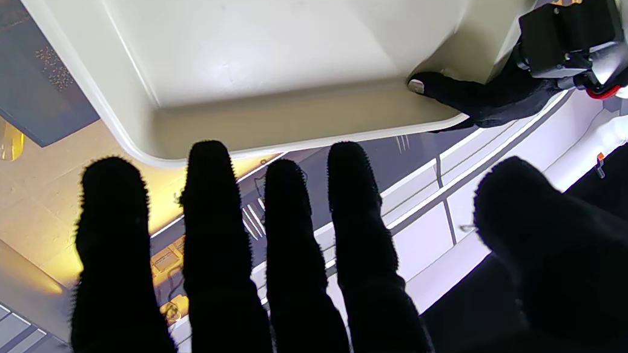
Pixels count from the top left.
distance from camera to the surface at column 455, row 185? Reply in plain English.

The surface at column 455, row 185 lies at roughly 82.5 cm from the camera.

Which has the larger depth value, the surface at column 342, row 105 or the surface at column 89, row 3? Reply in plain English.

From the camera's viewpoint, the farther of the surface at column 342, row 105 and the surface at column 89, row 3 is the surface at column 342, row 105.

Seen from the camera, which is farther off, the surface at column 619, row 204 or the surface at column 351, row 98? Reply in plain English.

Out of the surface at column 619, row 204 and the surface at column 351, row 98, the one further from the camera is the surface at column 619, row 204.

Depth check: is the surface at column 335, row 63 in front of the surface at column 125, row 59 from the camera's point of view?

nope

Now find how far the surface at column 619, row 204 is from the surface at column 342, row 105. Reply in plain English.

In the real scene, the surface at column 342, row 105 and the surface at column 619, row 204 are separated by 321.0 cm, point to point.

